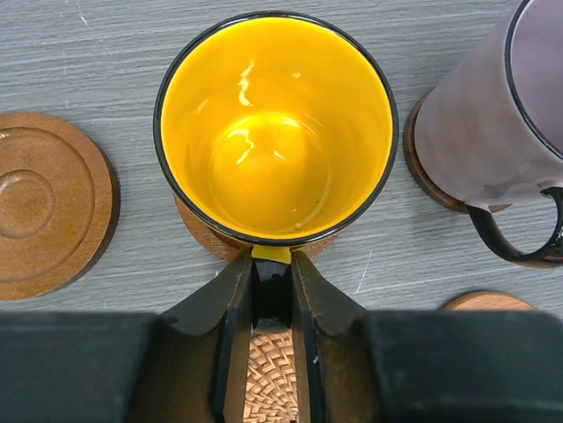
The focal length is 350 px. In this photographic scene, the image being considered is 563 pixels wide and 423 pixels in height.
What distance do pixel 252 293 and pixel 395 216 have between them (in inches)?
5.12

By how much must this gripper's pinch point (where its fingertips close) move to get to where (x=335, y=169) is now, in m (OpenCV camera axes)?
(0.030, -0.039, 0.012)

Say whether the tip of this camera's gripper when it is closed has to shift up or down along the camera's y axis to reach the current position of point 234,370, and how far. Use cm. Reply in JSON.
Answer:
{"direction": "down", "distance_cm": 2.2}

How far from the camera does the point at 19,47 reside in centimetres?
21.8

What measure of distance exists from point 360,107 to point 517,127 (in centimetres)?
6.1

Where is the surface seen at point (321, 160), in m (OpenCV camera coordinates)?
(0.022, -0.026, 0.167)

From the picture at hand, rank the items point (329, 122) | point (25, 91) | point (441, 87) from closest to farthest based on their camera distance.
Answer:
1. point (329, 122)
2. point (441, 87)
3. point (25, 91)

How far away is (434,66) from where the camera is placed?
233 millimetres

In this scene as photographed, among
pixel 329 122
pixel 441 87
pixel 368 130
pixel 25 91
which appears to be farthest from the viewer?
pixel 25 91

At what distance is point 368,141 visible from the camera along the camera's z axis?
0.138 metres

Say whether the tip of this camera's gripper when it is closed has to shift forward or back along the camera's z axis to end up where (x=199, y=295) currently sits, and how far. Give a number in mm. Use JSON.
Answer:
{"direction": "back", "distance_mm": 57}

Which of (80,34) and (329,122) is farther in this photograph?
(80,34)

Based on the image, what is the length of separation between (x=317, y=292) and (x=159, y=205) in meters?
0.145

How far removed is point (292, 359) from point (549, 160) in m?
0.156

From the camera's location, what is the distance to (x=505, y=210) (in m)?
0.223

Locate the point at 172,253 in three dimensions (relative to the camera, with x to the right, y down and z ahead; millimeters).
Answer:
(-62, 23, 207)

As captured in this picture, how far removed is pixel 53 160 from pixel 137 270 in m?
0.081

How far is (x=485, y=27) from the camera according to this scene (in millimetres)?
240

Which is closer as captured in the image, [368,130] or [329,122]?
[368,130]

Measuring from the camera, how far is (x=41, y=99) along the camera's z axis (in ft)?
0.705

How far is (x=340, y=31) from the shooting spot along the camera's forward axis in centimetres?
12.6

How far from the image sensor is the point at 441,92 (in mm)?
183

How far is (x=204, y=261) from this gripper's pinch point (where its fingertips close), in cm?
7.2

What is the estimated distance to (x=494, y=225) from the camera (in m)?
0.184

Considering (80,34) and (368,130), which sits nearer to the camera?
(368,130)

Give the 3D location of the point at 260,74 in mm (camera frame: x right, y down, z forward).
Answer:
(-7, -60, 148)

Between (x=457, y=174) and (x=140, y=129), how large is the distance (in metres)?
0.187
